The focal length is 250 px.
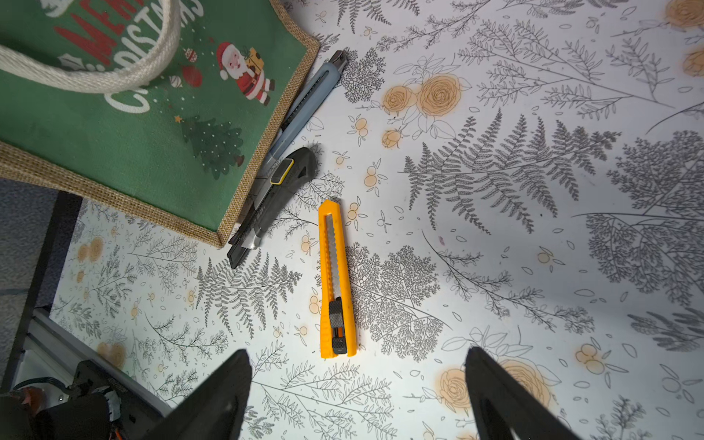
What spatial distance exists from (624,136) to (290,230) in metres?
0.294

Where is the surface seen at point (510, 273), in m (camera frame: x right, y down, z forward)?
(0.121, 0.038, 0.193)

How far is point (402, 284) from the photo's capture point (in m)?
0.222

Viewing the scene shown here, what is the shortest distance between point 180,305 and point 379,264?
0.273 metres

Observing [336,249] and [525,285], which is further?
[336,249]

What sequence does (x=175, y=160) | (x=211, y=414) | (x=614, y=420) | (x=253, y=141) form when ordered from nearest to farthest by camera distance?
(x=211, y=414) < (x=614, y=420) < (x=175, y=160) < (x=253, y=141)

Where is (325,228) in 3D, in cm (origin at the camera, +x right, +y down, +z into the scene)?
(-3.0, 0.6, 25.1)

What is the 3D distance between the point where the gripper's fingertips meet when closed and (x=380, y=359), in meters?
0.141

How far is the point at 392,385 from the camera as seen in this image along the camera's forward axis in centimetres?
21.2

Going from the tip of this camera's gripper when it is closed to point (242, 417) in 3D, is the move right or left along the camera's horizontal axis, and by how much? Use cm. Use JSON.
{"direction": "left", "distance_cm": 4.2}

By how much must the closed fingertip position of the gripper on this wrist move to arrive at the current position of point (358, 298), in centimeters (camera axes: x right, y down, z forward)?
(0.3, 1.7, 14.0)

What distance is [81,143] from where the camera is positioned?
202mm

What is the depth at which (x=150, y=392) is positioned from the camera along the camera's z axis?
31.7 centimetres

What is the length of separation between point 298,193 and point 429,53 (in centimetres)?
19.0

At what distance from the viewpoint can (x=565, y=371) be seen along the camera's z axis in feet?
0.564

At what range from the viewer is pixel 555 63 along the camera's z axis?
0.203m

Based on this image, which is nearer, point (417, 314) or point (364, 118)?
point (417, 314)

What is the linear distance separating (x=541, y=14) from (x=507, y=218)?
6.66 inches

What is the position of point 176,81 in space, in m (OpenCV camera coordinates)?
(-0.164, -0.120, 0.225)

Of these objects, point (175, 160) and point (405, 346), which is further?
point (175, 160)

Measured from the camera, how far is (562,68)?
20.1 centimetres

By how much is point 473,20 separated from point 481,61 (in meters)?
0.042

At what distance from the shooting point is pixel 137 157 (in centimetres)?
22.3

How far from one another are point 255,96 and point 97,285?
0.399m

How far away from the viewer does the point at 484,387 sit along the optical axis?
0.256ft

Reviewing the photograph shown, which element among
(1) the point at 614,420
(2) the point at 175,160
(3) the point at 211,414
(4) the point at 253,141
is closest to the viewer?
(3) the point at 211,414

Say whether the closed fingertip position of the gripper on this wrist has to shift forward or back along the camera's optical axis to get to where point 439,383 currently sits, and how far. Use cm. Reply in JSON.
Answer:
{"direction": "forward", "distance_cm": 10.4}
